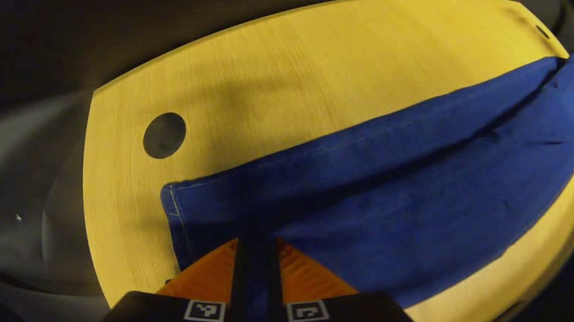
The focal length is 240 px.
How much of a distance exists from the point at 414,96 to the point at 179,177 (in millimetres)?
260

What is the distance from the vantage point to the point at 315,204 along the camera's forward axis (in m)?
0.196

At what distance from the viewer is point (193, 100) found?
0.231 m

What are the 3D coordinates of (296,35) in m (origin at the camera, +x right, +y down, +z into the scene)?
(0.015, -0.168, 0.238)

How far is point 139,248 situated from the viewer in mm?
199

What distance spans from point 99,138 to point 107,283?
0.738 ft

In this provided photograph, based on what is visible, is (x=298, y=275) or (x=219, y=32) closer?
(x=298, y=275)

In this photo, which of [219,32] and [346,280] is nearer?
[346,280]

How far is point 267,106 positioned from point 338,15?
176mm

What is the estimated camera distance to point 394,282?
0.545 ft

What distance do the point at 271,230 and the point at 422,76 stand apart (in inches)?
9.42

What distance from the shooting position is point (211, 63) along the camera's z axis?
0.784 ft

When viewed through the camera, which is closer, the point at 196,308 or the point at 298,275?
the point at 196,308

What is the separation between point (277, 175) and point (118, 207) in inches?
7.44

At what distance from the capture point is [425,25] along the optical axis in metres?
0.226

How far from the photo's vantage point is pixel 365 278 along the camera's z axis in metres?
0.171

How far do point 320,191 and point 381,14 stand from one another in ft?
0.892

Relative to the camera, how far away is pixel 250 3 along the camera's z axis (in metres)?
0.203

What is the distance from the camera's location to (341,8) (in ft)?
0.792

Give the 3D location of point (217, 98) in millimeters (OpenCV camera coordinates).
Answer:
(-73, -74, 229)

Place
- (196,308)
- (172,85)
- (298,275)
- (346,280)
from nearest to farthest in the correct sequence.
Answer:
(196,308) → (298,275) → (346,280) → (172,85)

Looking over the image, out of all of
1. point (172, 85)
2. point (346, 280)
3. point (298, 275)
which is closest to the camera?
point (298, 275)

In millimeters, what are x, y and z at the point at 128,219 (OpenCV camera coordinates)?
(-171, 80, 208)
